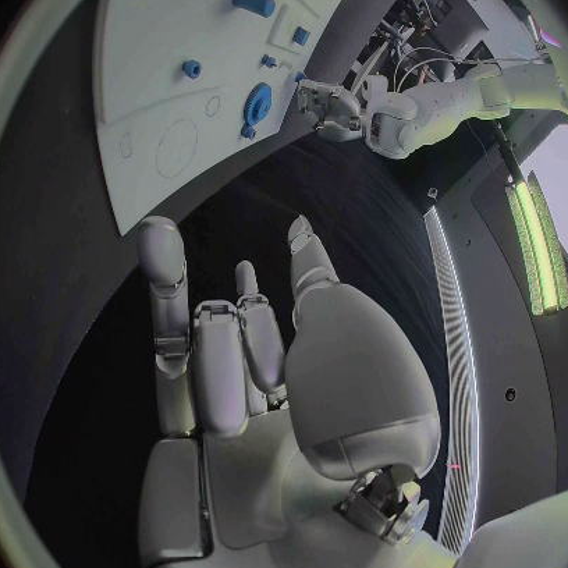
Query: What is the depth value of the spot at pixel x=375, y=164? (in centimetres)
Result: 247.7 centimetres
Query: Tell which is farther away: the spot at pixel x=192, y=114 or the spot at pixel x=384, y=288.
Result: the spot at pixel x=384, y=288
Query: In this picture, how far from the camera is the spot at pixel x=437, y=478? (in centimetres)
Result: 55.7 centimetres
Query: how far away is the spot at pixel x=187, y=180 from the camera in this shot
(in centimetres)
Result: 23.9 centimetres
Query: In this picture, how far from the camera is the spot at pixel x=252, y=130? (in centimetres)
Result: 28.5 centimetres
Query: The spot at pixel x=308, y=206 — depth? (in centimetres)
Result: 108.0 centimetres
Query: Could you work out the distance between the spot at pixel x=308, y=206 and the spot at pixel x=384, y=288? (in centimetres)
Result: 61.9 centimetres
